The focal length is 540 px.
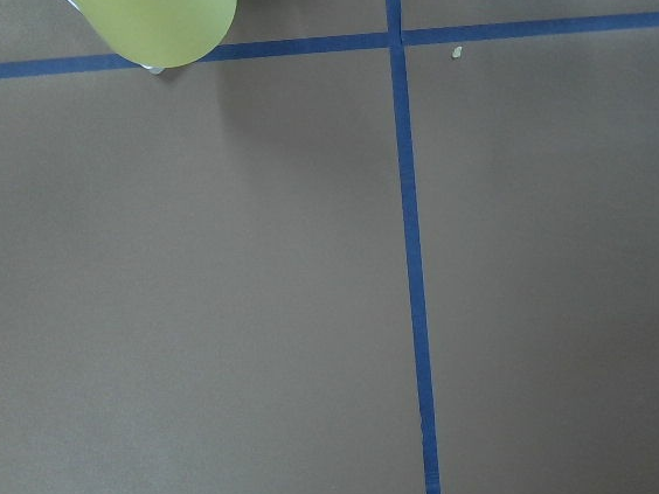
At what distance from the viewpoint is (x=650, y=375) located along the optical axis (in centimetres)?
36.8

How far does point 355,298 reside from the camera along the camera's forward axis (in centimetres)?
36.3

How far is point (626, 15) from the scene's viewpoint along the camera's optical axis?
1.154ft

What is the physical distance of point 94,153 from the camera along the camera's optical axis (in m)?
0.356

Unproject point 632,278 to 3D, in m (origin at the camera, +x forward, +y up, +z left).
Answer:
(0.363, -0.021, -0.206)

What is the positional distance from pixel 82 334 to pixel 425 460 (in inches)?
9.66

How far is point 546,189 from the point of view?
359 mm

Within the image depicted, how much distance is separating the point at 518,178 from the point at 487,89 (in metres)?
0.062

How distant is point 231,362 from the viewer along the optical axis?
1.200 ft

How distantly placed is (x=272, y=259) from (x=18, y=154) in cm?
17.7

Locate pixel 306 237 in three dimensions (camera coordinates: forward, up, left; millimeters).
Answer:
(360, 6, 15)

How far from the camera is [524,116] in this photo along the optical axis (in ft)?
1.168

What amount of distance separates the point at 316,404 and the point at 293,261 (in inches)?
3.88

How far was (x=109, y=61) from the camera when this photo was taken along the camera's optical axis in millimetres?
352

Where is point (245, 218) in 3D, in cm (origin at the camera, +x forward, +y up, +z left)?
(35.9, 1.8, 5.5)

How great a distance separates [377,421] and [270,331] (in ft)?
0.313

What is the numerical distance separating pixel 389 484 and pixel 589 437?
14.2 cm

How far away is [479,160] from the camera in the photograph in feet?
1.174
